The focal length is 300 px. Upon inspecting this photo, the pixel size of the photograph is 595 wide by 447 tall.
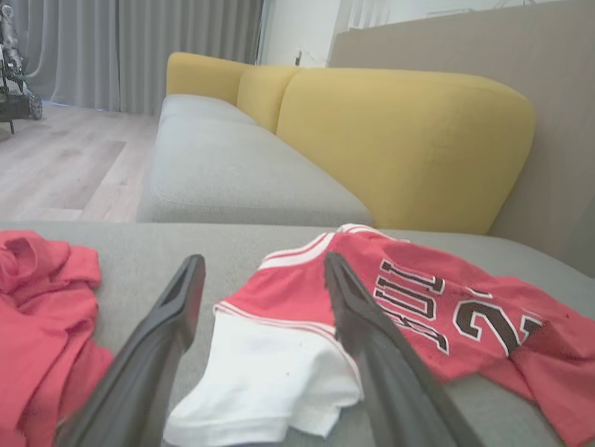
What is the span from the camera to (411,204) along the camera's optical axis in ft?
2.50

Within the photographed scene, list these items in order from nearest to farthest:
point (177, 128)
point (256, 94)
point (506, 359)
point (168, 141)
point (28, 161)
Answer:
point (506, 359)
point (168, 141)
point (177, 128)
point (28, 161)
point (256, 94)

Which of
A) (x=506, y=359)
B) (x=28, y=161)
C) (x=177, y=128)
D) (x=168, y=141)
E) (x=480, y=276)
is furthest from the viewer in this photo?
(x=28, y=161)

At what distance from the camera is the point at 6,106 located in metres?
1.98

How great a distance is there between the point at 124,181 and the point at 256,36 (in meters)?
2.69

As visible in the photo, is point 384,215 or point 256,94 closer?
point 384,215

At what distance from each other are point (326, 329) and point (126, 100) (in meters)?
3.80

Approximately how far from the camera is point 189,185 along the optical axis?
642 millimetres

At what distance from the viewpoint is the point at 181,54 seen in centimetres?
253.0

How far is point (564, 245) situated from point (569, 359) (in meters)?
0.57

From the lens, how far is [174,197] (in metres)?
0.60

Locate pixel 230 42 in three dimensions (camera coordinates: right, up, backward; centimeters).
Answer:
(-72.7, 198.1, -330.6)

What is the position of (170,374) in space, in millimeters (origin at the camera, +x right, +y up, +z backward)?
(-30, -36, -68)

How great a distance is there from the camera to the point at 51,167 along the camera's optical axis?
4.709ft

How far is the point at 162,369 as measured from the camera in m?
0.06

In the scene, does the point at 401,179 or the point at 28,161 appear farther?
the point at 28,161

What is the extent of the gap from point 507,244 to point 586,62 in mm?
448

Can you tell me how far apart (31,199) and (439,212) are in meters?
1.45

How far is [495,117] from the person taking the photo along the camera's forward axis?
0.70 meters

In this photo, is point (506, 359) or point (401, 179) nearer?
point (506, 359)

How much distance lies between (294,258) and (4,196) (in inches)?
55.40

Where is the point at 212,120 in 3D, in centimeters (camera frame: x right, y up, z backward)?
(-39.4, 47.6, -138.8)

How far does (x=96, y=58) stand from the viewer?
292.2 cm
